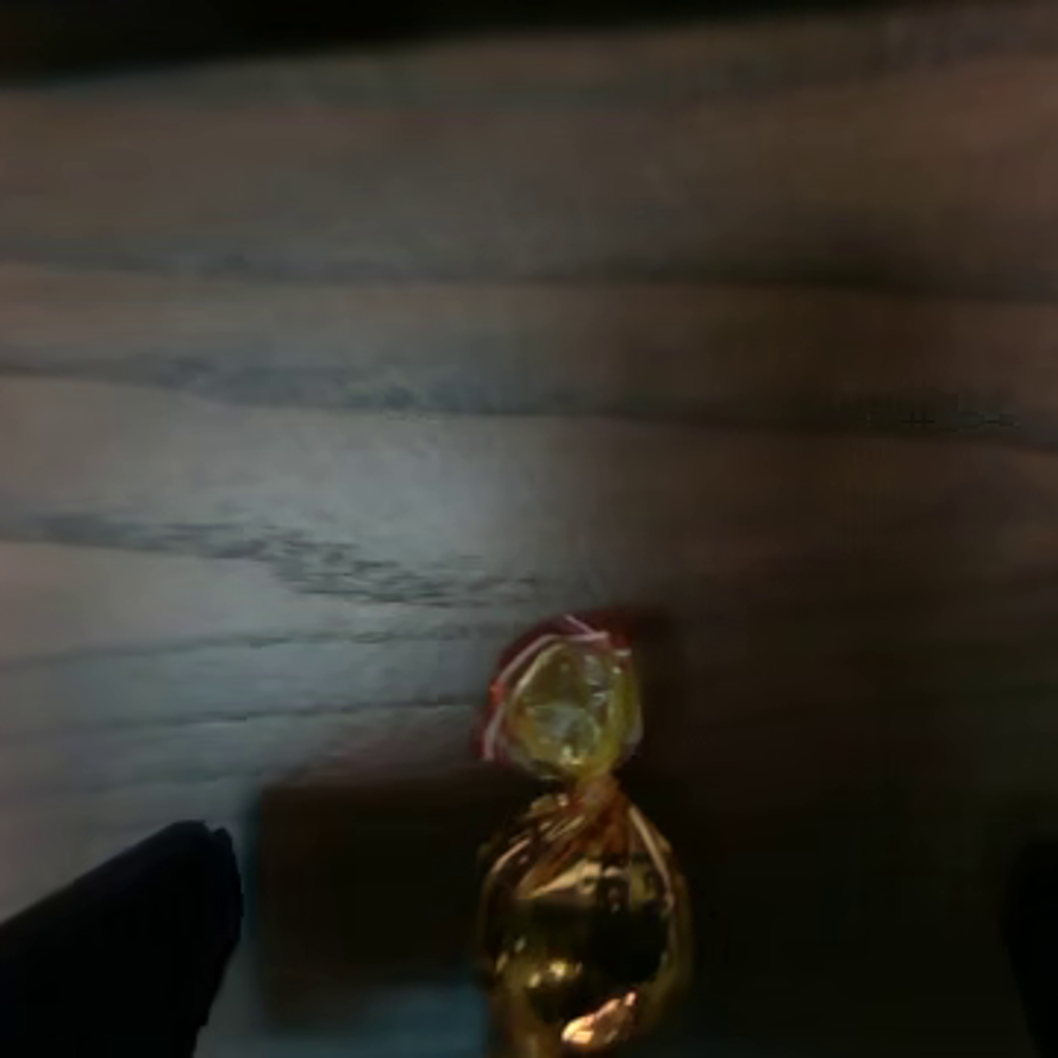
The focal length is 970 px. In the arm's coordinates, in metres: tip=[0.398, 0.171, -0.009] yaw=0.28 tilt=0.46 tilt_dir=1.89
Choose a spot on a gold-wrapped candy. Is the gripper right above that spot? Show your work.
Gold-wrapped candy: at (574, 853)
Where the gripper would land: (635, 833)
Offset right in the picture ≈ -0.005 m
Offset up in the picture ≈ -0.001 m
Picture right, in the arm's axes = (cos(yaw), sin(yaw)) = (cos(0.28), sin(0.28)) = (0.961, 0.276)
Picture up, in the arm's axes = (-sin(yaw), cos(yaw)) = (-0.276, 0.961)
Move = offset right × picture right + offset up × picture up = -0.005 × (0.961, 0.276) + (-0.001) × (-0.276, 0.961) = (-0.005, -0.002) m
New position = tip + move = (0.398, 0.171) + (-0.005, -0.002) = (0.393, 0.169) m
Length of the move = √((-0.005)² + (-0.002)²) = 0.005 m
Lined up (within 0.02 m)? 0.005 < 0.02, so yes
